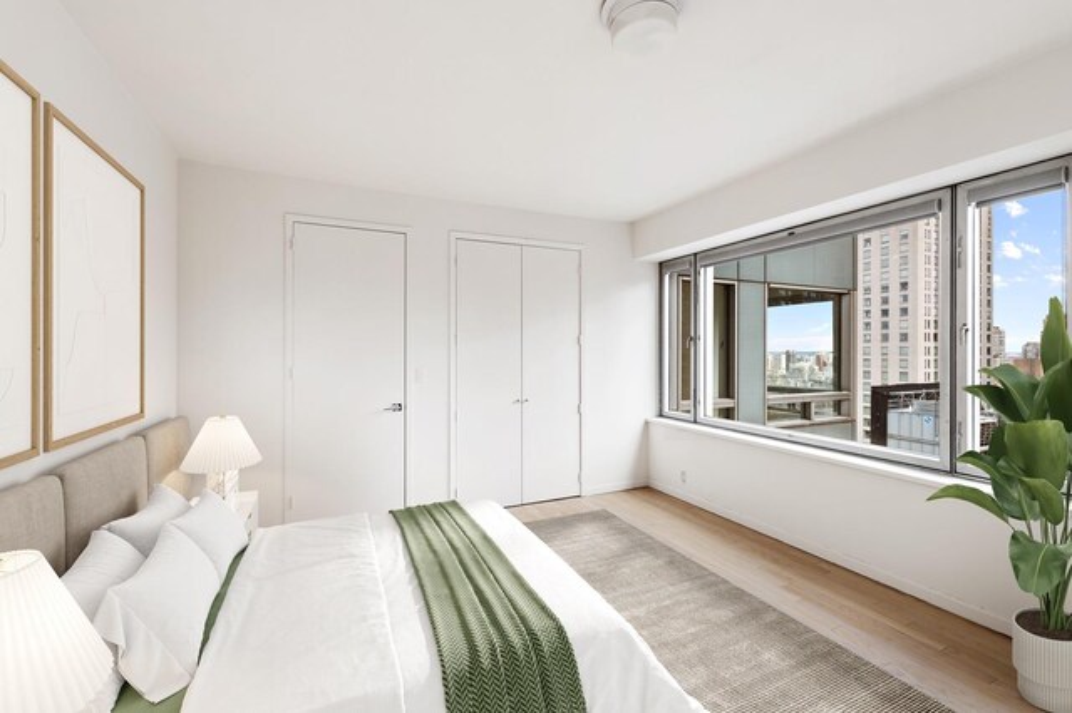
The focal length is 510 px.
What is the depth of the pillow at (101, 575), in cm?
153.6
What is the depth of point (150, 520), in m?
1.875
